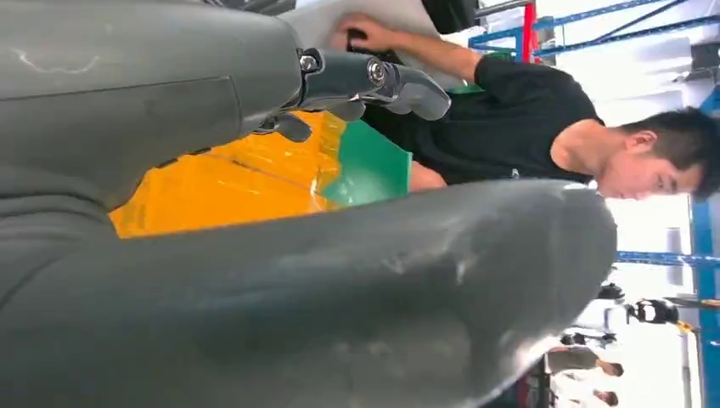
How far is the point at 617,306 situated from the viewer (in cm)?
147.4

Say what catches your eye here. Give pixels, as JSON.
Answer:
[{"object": "sheet", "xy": [221, 182]}]

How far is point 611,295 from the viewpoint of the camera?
1.456 m
